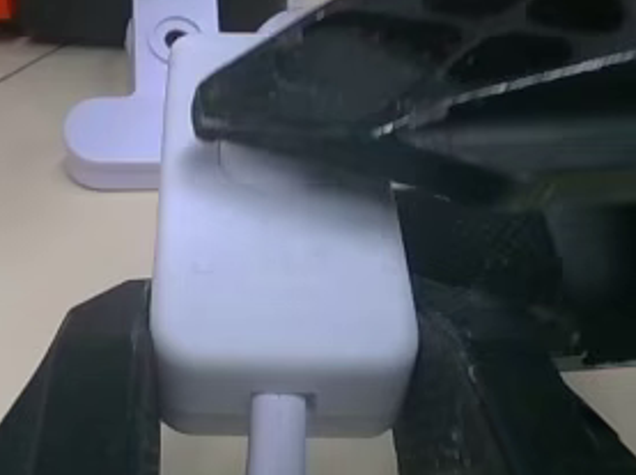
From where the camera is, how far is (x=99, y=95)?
324mm

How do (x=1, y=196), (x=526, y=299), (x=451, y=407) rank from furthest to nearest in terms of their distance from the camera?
(x=1, y=196) → (x=526, y=299) → (x=451, y=407)

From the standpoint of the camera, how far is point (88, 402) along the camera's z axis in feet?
0.232

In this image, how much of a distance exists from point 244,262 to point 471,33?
29 mm

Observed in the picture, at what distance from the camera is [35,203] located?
26.4 cm

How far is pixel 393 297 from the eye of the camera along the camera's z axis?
0.082 m

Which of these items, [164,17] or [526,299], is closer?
[526,299]

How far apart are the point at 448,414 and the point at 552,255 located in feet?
0.199

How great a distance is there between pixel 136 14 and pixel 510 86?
236 mm

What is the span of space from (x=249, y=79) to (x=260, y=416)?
34 mm

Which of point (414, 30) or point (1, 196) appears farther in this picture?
point (1, 196)

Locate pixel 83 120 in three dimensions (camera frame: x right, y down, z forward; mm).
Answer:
(-73, -36, 275)

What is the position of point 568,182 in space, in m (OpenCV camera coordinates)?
(0.021, -0.005, 0.080)

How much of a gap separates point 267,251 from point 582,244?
0.204 ft

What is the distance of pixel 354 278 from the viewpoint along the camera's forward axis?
83mm

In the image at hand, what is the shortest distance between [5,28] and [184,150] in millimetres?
298

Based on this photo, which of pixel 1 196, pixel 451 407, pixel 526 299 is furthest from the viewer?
pixel 1 196

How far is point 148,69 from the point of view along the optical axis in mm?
288

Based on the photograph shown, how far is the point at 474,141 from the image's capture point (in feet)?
0.263

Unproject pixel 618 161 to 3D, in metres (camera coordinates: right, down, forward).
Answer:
(0.024, -0.006, 0.078)

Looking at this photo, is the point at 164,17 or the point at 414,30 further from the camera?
the point at 164,17

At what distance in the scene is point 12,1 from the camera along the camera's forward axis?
33.6cm

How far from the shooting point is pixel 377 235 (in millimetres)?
85
